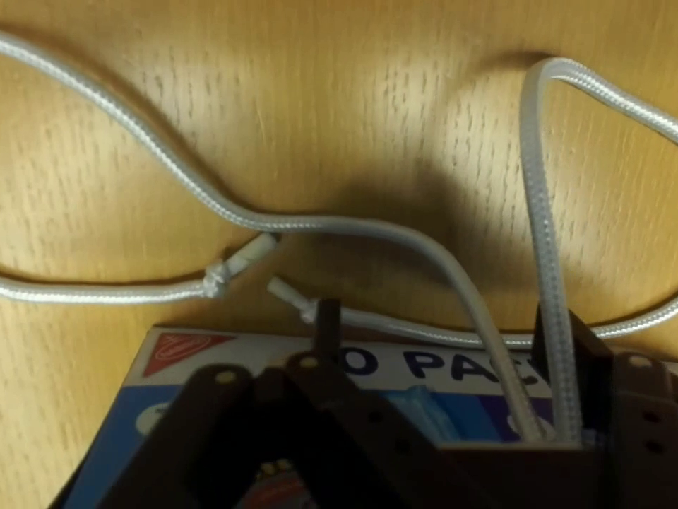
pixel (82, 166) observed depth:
179 millimeters.
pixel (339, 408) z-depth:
97 millimeters.
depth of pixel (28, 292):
192 millimeters.
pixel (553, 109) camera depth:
180 millimeters.
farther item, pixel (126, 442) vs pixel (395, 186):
Pixel (395, 186).
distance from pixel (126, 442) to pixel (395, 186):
119 millimeters.
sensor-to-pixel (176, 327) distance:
204 millimeters.
